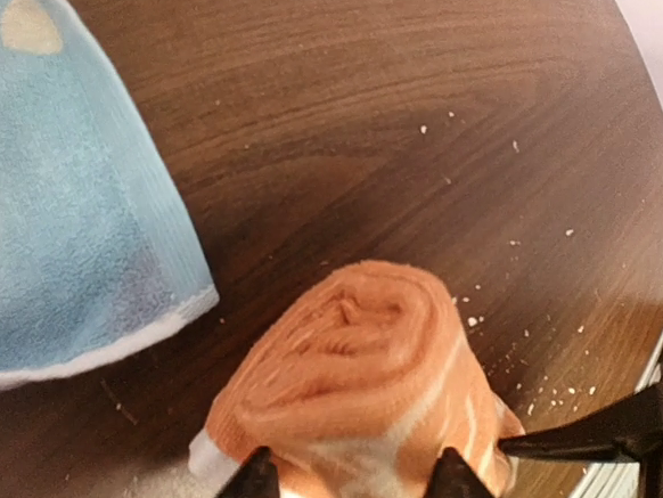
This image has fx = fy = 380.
Compare the depth of the spot at pixel x=223, y=299 and the spot at pixel x=551, y=471. Which is farther?
a) the spot at pixel x=223, y=299
b) the spot at pixel x=551, y=471
b
Please report the distance between the lens and the spot at pixel x=31, y=422.
a) 91 mm
b) 59 mm
a
How far away does the spot at pixel x=397, y=378 sit from the point where this was shot?
a) 86 mm
b) 19 mm
c) 40 mm
d) 184 mm
a
Can you tell how far the spot at pixel x=237, y=17 is from the camera?
a) 132 mm
b) 196 mm
a
